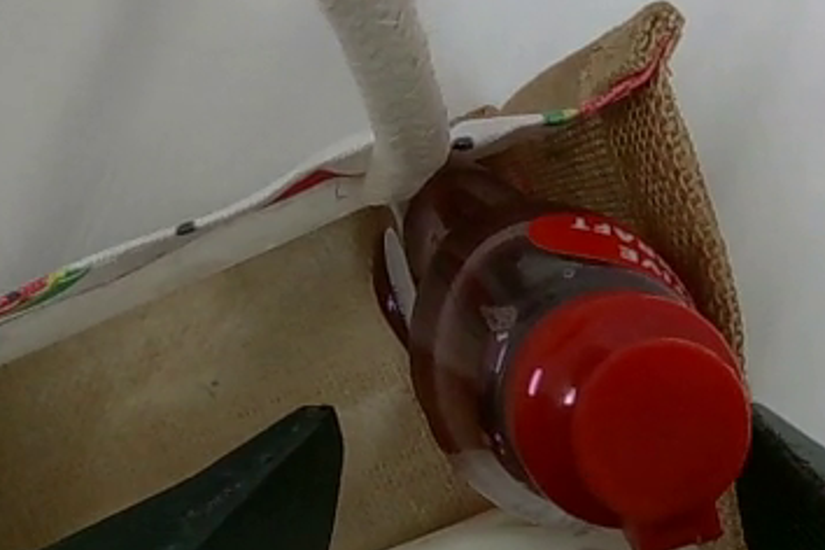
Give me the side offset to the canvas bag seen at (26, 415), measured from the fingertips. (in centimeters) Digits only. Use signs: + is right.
-15.0

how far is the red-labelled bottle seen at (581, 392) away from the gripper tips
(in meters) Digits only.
0.050

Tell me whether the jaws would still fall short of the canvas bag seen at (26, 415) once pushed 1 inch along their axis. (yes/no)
yes

